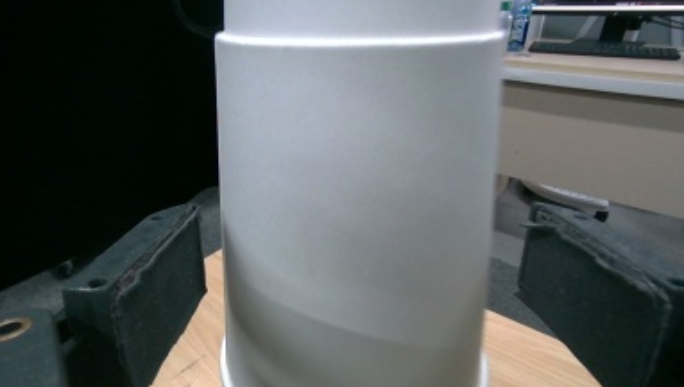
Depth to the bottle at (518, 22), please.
54.5in.
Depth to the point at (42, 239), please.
52.9in.
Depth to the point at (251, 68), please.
3.2in.
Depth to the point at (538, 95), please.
51.7in.
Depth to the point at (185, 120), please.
64.5in.
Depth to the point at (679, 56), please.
49.0in.
